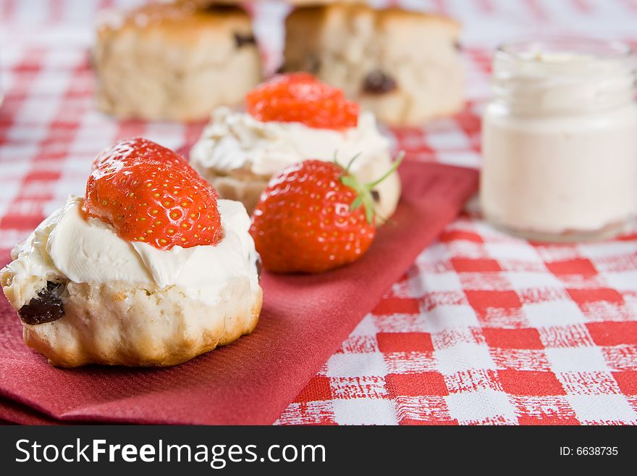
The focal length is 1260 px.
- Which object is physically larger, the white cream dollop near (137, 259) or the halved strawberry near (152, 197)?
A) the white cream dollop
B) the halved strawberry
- A)
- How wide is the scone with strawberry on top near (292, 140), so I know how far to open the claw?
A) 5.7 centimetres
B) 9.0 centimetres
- A)
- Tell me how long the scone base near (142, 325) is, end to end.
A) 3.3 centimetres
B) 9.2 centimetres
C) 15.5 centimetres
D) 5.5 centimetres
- D)
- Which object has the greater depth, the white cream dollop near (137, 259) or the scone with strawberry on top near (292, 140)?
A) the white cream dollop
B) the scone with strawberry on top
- B)
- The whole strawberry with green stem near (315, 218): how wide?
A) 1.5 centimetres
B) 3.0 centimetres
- B)
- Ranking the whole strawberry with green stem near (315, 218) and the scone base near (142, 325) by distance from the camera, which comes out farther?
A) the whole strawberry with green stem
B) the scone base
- A)
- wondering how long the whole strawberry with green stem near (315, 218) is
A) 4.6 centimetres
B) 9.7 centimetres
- A)
